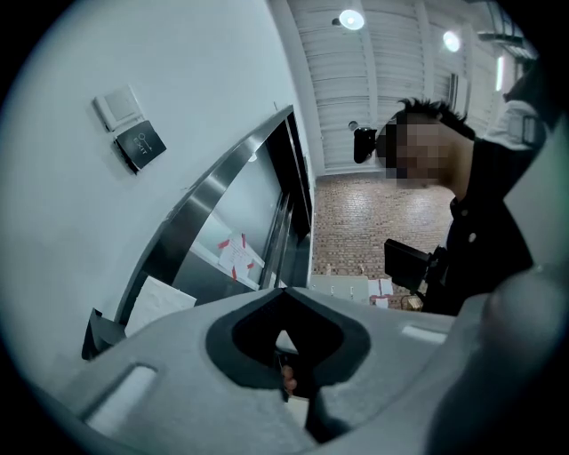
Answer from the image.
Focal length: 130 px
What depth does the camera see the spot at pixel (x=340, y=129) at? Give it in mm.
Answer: 3729 mm
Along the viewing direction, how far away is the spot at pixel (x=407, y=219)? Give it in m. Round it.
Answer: 2.63 m
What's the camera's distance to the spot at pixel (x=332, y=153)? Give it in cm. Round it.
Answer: 440 cm
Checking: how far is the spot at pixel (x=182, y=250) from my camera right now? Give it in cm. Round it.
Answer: 25 cm
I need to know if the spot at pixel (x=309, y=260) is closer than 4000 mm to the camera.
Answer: yes
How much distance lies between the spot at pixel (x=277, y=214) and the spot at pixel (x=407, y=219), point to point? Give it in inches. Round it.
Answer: 131 in
